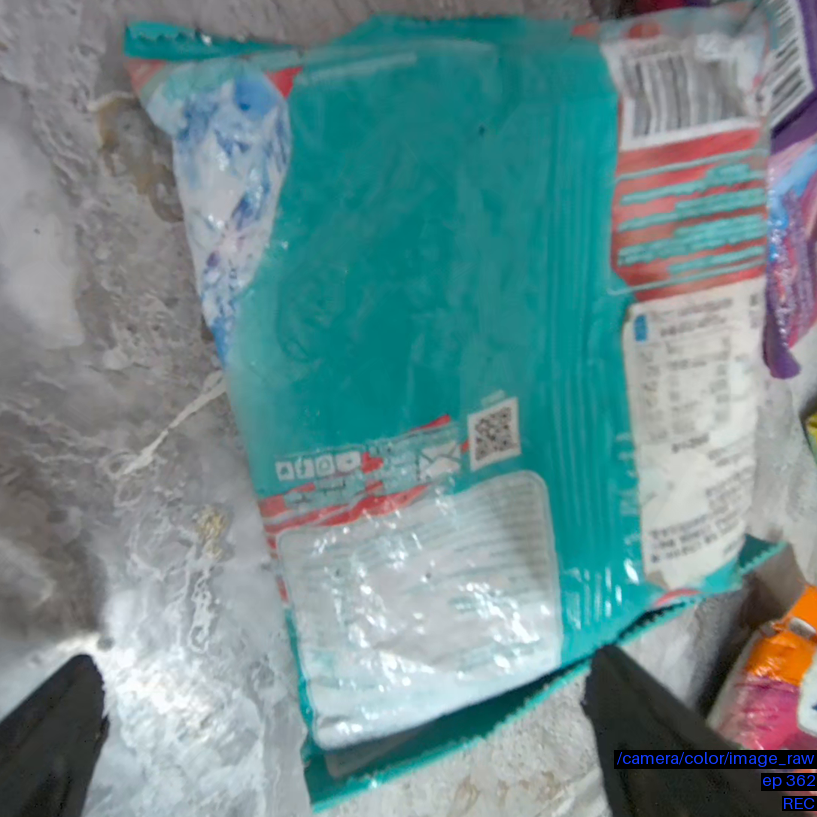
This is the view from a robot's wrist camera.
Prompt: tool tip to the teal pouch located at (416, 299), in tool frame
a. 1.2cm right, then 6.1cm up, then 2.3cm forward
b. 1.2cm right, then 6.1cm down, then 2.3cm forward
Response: a

